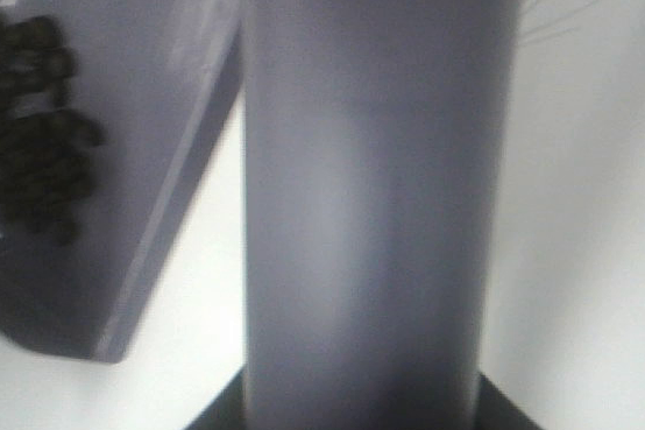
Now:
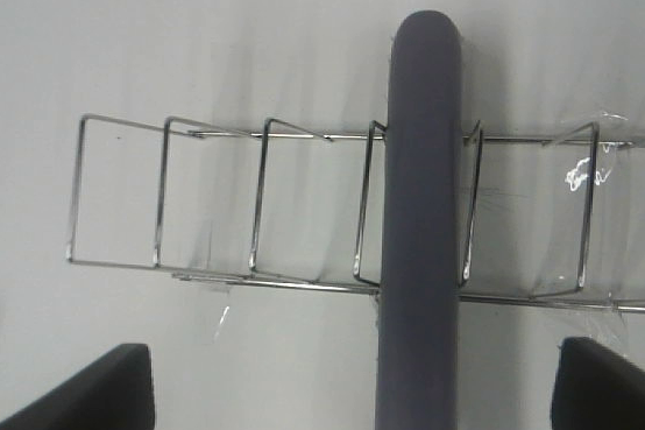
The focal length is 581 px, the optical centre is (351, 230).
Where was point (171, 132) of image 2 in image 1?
out of view
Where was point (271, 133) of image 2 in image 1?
out of view
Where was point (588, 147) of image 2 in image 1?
out of view
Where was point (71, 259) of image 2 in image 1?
out of view
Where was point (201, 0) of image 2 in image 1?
out of view
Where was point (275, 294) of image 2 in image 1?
out of view
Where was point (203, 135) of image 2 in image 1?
out of view
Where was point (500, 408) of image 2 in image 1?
out of view
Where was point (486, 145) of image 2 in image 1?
out of view
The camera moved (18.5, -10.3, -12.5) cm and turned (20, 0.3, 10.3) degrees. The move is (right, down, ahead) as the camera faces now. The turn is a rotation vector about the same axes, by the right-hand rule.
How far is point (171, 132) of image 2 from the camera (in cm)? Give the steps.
Match in image 1: out of view, so can't triangulate
Estimated depth ≈ 32.3 cm
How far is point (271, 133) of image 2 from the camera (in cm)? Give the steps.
Match in image 1: out of view, so can't triangulate
Estimated depth ≈ 31.6 cm
